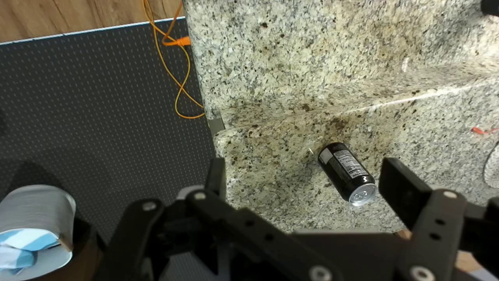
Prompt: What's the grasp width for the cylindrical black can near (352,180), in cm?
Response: 6.1 centimetres.

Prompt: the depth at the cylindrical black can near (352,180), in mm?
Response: 495 millimetres.

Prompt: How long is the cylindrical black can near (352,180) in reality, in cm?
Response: 12.6 centimetres.

